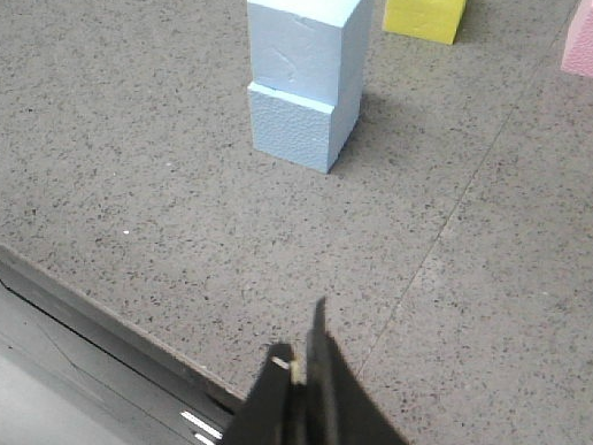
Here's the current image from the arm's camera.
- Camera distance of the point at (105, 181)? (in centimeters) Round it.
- Maybe 40 cm.
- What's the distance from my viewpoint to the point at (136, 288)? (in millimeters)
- I'd say 353 mm.
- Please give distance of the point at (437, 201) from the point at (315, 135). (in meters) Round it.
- Around 0.10 m.
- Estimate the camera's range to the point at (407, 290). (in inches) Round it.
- Close to 14 in.
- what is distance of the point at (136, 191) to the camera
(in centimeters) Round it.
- Around 40 cm.
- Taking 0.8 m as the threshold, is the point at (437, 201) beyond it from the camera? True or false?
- False
